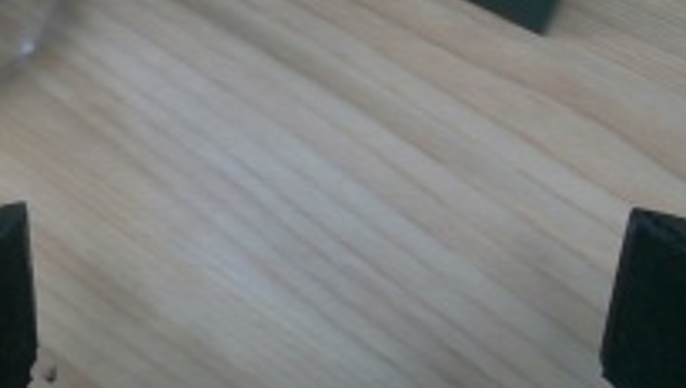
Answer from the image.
**Question:** What distance separates point <199, 319> from the camera? (in meters) Round it. Format: JSON
**Answer:** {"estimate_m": 0.12}

**Question:** distance from camera to point <168, 312>? (in meters) Round it. Format: JSON
**Answer:** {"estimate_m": 0.12}

**Question:** Need depth of point <336, 145> from the camera. (in meters) Round it. Format: JSON
**Answer:** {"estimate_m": 0.15}

**Question:** How much distance separates the camera from point <98, 219>? (in meters) Round it. Format: JSON
**Answer:** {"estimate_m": 0.13}

**Question:** which one closer to camera, point <259, 245> or point <229, 81>? Format: JSON
**Answer:** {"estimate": "point <259, 245>"}

